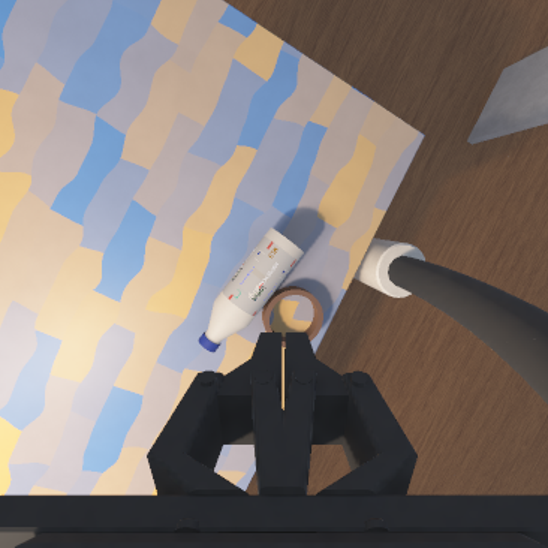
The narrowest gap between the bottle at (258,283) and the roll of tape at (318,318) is 0.8 cm.
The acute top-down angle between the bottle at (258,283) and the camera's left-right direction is 52°.
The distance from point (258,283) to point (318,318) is 12.2 cm.
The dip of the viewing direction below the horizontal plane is 76°.
